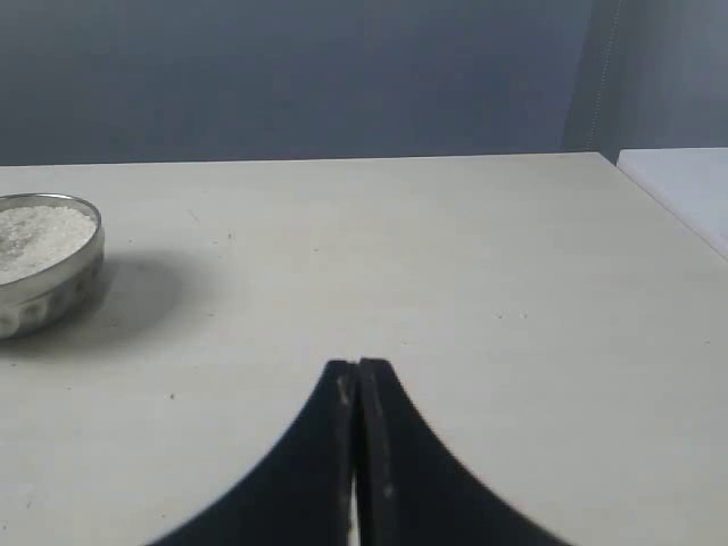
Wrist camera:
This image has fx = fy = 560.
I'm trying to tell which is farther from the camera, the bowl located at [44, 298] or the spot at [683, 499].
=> The bowl located at [44, 298].
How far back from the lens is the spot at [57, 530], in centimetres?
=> 28.4 cm.
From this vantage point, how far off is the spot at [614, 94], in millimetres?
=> 1010 mm.
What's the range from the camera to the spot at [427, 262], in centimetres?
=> 49.6 cm.
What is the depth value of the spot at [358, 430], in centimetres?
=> 9.4 cm.
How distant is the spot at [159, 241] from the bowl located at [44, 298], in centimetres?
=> 15.4 cm.
